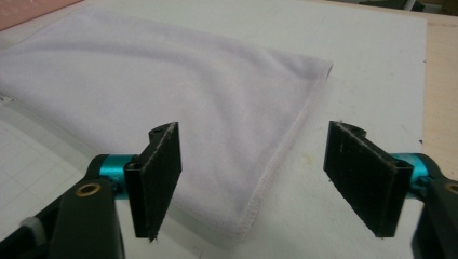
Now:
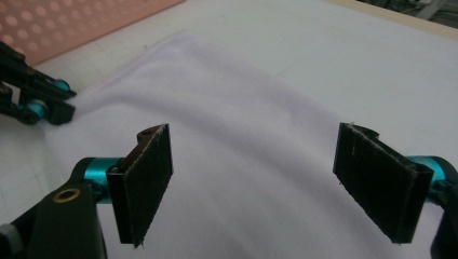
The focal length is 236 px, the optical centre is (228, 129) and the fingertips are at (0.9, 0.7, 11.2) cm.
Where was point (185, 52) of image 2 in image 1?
[91, 18]
